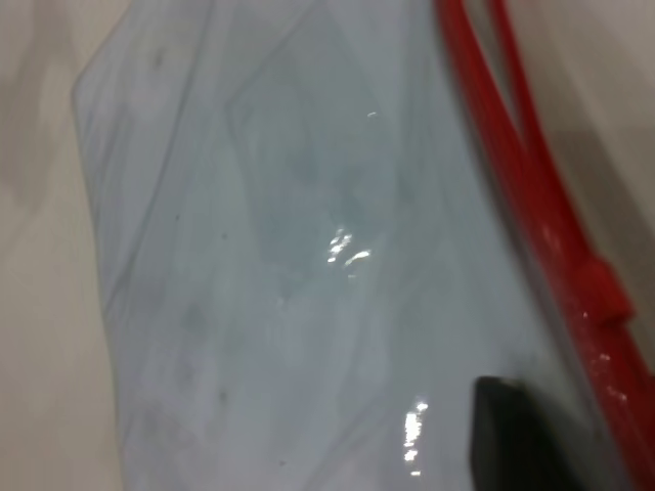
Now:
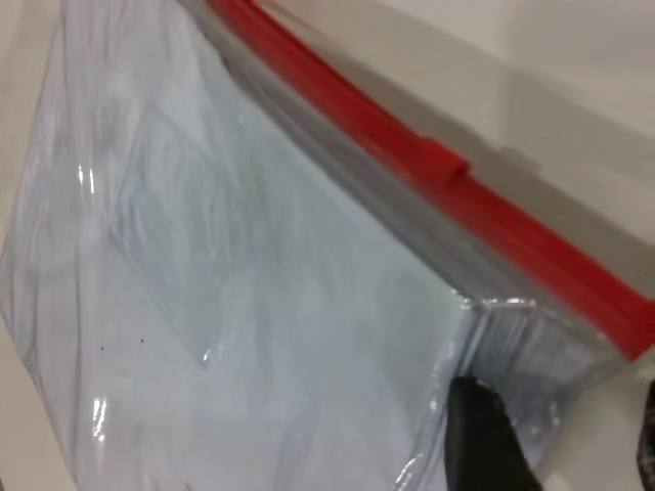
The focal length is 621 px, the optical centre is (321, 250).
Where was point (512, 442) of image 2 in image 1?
on the gripper
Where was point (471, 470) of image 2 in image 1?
on the gripper
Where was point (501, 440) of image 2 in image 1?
on the gripper
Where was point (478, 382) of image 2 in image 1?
on the gripper
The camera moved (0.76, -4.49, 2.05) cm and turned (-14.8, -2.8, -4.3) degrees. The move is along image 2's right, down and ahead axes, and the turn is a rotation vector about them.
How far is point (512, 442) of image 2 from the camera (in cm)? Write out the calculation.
Same point in image 1: it moves with the camera, so can't triangulate
Depth by eye ≈ 9.9 cm
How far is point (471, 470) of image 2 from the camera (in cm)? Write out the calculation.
Same point in image 1: it moves with the camera, so can't triangulate
Depth by eye ≈ 9.2 cm
